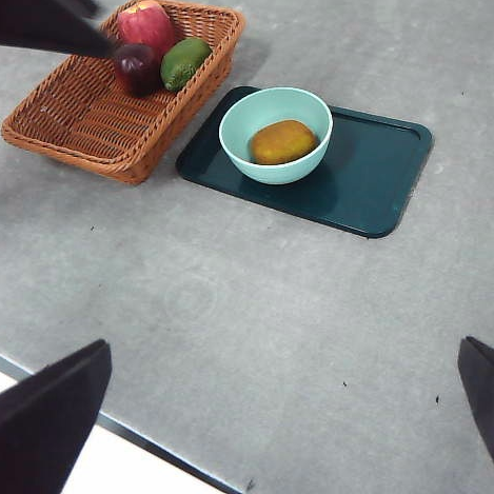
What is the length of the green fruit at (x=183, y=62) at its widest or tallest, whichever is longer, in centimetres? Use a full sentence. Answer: In real life, the green fruit at (x=183, y=62) is about 7.4cm long.
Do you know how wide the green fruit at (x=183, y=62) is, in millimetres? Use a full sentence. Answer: Edge to edge, the green fruit at (x=183, y=62) spans 44mm.
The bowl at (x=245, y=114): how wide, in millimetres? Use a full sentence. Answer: Measured across, the bowl at (x=245, y=114) comes to 120mm.
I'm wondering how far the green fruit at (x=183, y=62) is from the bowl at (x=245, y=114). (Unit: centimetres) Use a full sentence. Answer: The segment joining the bowl at (x=245, y=114) and the green fruit at (x=183, y=62) has a length of 11.9cm.
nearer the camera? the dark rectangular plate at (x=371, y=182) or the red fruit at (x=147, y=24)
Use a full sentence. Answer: Checking the dark rectangular plate at (x=371, y=182) against the red fruit at (x=147, y=24), the one with less depth is the dark rectangular plate.
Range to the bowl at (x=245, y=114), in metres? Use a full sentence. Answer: Relative to the camera, the bowl at (x=245, y=114) sits at a depth of 0.533m.
